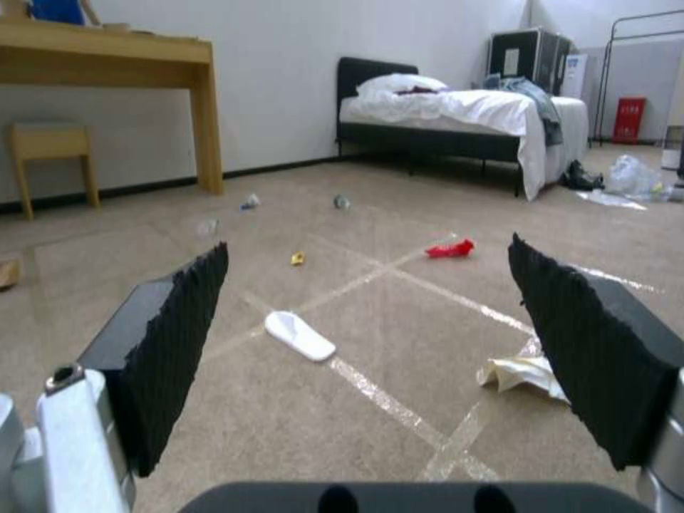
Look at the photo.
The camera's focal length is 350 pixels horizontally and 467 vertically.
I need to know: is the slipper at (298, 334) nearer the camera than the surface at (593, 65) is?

Yes

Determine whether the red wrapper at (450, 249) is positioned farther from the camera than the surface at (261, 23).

No

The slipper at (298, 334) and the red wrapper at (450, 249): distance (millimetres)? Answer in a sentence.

Measured in 3D, the distance from the slipper at (298, 334) to the red wrapper at (450, 249) is 850 mm.

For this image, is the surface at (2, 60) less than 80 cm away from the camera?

No

